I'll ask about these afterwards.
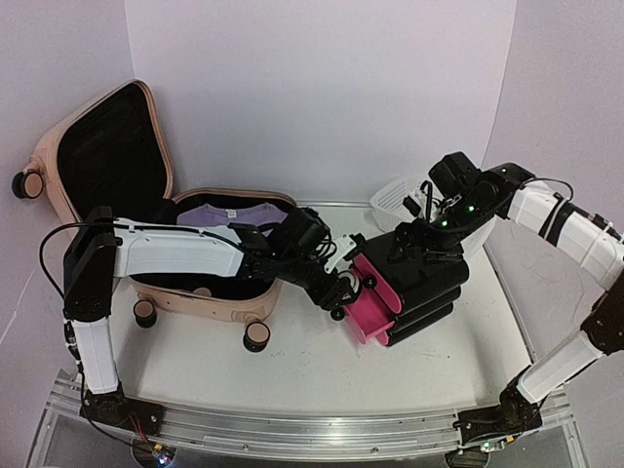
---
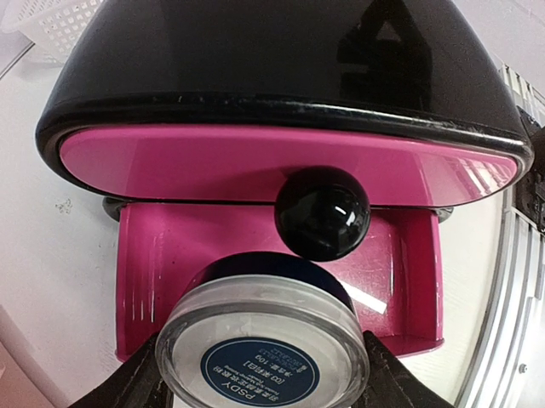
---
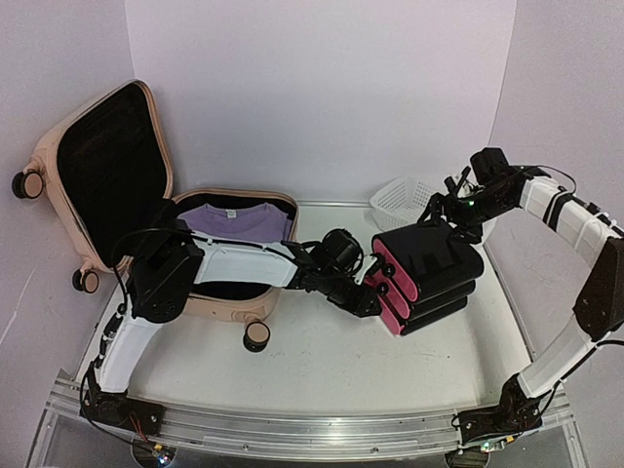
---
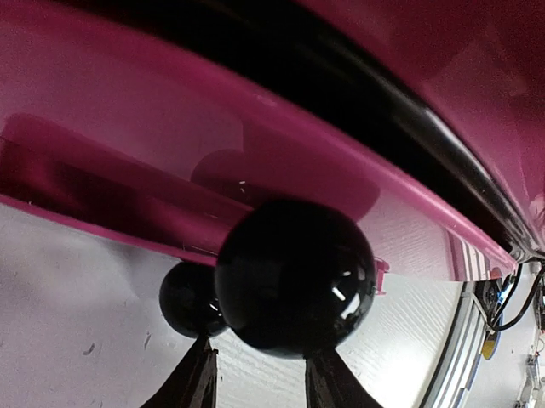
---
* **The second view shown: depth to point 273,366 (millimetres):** 68
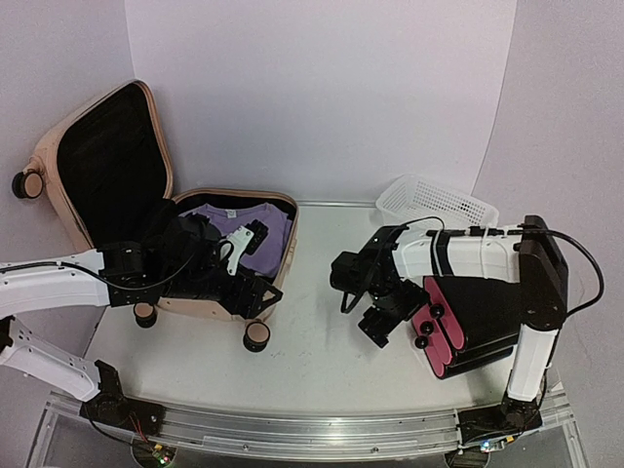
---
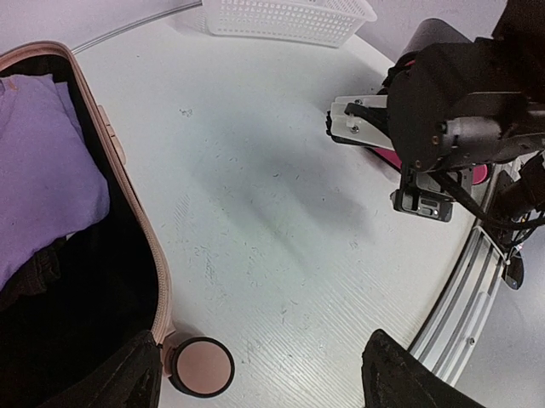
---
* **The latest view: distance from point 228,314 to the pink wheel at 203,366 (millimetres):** 76
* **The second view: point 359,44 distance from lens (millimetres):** 75
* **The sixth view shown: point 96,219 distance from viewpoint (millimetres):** 245
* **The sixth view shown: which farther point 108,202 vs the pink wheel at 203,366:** point 108,202
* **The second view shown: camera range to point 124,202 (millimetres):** 128
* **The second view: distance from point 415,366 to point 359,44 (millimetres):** 262
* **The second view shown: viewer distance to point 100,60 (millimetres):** 67
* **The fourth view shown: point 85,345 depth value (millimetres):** 102
